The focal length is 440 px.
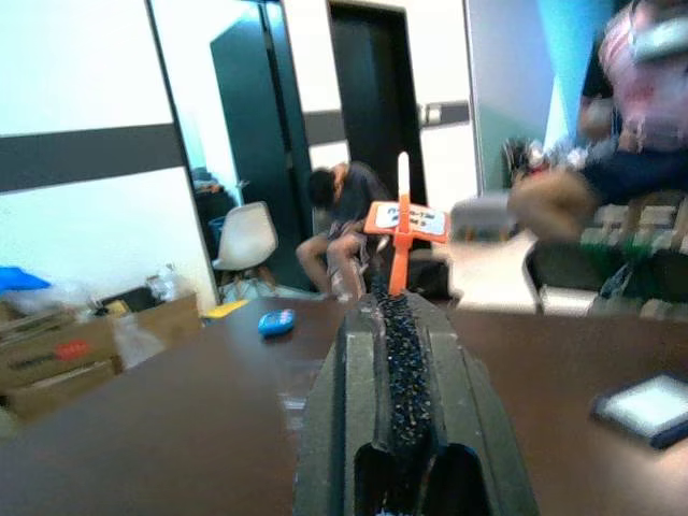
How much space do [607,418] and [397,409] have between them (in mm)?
416

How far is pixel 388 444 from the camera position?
0.067m

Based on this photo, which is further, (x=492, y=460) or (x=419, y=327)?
(x=419, y=327)

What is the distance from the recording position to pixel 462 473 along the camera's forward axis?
0.215 ft

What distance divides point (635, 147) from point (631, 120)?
0.223ft

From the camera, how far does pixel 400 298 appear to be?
0.317 ft

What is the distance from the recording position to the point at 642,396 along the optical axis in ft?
1.347

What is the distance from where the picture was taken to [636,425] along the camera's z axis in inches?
14.78

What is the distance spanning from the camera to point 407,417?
0.234 ft

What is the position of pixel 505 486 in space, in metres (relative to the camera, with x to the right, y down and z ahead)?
(0.023, 0.033, 0.061)

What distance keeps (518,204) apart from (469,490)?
45.71 inches

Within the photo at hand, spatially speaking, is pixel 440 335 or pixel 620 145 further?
pixel 620 145

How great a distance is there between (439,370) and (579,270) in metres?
0.902

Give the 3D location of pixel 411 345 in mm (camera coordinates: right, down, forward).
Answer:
(13, 18, 84)

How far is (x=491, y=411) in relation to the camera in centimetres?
7.2

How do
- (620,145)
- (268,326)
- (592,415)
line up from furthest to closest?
(620,145)
(268,326)
(592,415)

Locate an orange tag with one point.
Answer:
[403, 223]

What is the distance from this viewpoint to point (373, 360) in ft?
0.255
